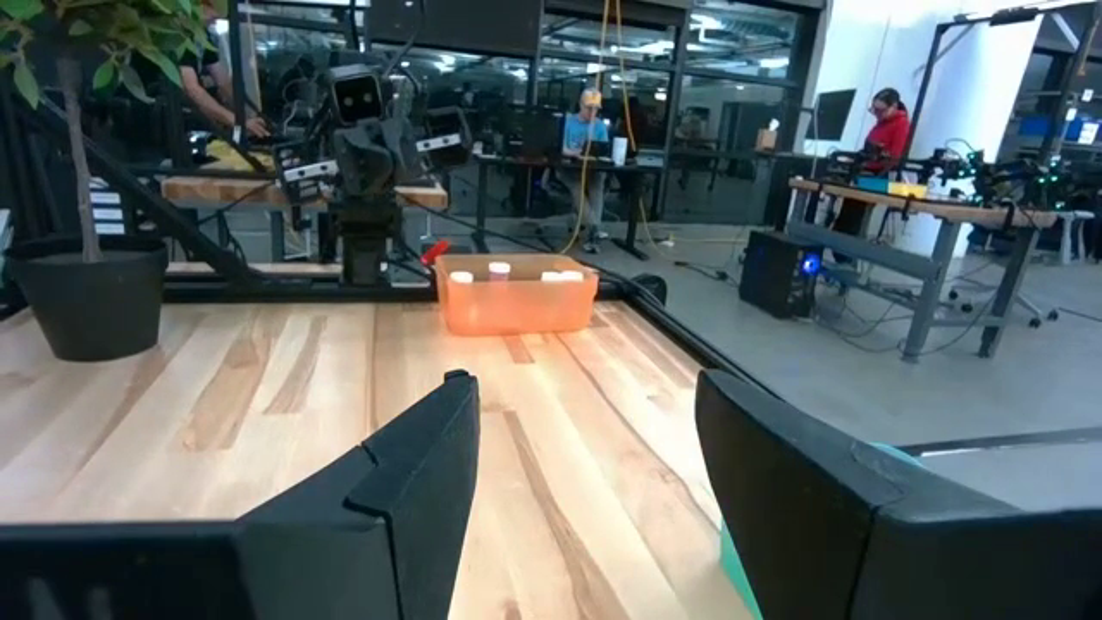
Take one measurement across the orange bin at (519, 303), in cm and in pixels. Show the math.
Physical span ≈ 18.2 cm
Opposite edges: (440, 296), (597, 292)
Span in the image = √((597 - 440)² + (296 - 292)²) = 157 px
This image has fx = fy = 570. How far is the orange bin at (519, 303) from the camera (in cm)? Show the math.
Depth = focal length · physical span / span in the image = 570 · 18.2 / 157 = 66.1 cm
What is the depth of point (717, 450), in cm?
9.6
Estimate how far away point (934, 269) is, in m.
2.88
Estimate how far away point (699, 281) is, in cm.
408.0
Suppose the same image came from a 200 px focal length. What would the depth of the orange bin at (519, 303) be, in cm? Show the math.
Depth = focal length · physical span / span in the image = 200 · 18.2 / 157 = 23.2 cm
